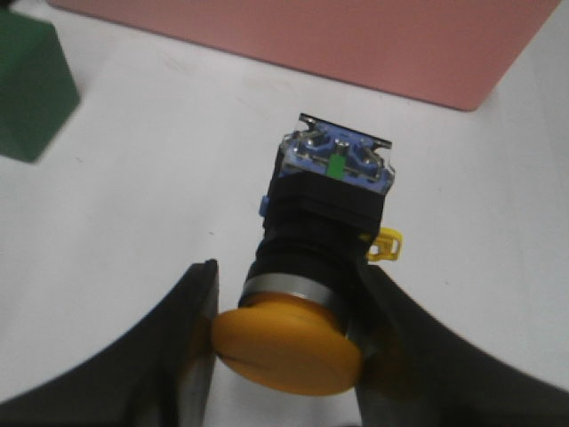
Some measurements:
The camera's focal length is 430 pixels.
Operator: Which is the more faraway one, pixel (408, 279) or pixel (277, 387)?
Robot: My answer is pixel (408, 279).
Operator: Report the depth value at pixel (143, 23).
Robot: The camera is 30.3 cm from pixel (143, 23).
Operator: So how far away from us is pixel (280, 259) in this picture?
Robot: It's roughly 10.9 cm from the lens.
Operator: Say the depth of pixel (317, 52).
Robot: 27.5 cm, roughly.
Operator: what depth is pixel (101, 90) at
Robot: Maybe 28.0 cm.
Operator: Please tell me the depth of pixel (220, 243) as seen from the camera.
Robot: Pixel (220, 243) sits about 22.7 cm away.
